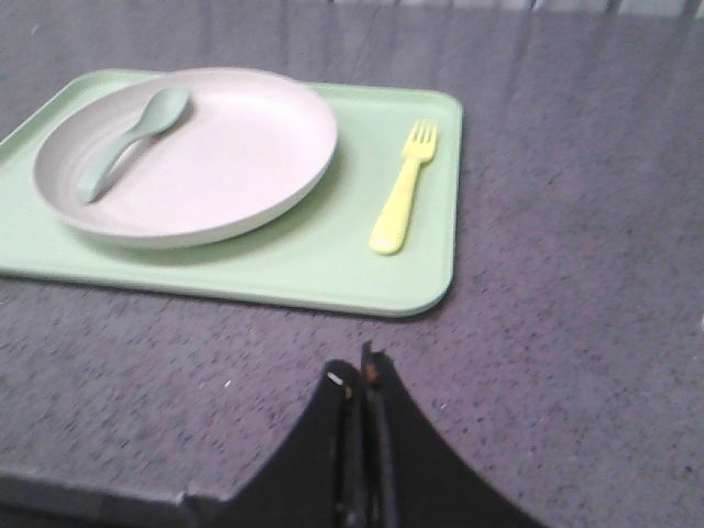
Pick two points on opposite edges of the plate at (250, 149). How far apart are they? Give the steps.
Actual span ≈ 21.8 cm
Opposite edges: (35, 188), (335, 128)
Span in pixels = √((335 - 35)² + (188 - 128)²) = 306 px
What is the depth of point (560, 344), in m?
0.307
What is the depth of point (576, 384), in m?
0.289
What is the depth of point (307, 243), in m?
0.371
